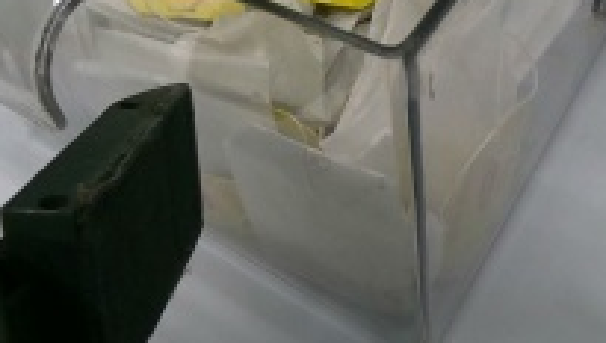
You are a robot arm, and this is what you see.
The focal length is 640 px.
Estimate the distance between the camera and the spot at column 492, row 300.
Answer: 149 mm
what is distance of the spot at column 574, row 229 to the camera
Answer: 155 mm
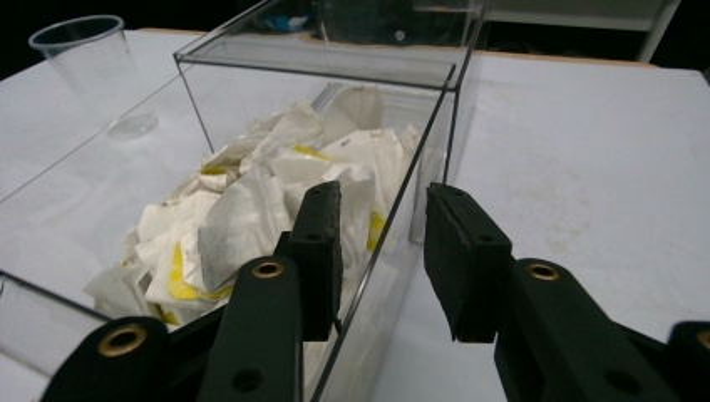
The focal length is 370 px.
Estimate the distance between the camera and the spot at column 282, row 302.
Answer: 62 mm
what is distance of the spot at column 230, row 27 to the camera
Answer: 229 mm
